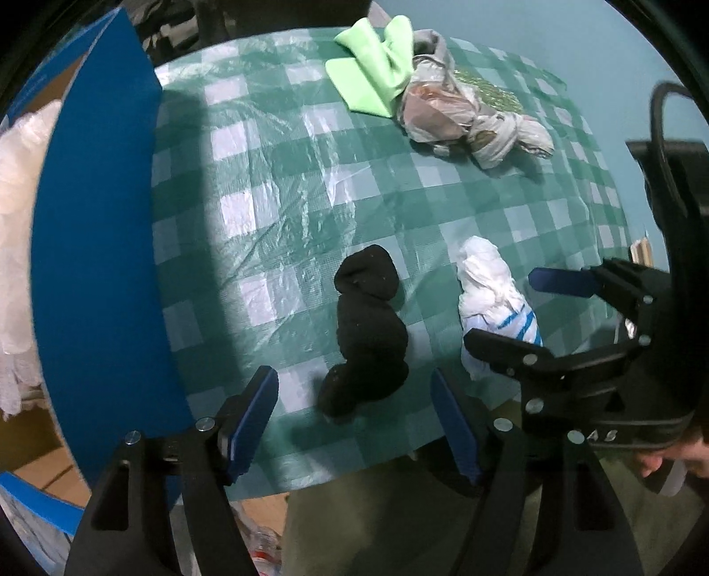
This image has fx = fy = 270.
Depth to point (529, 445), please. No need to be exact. 65 mm
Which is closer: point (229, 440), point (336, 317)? point (229, 440)
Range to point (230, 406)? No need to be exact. 84 mm
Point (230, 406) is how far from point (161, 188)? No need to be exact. 164 mm
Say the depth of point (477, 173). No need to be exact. 194 mm
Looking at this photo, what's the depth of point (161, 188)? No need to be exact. 149 mm
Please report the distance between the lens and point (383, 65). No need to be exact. 142 mm
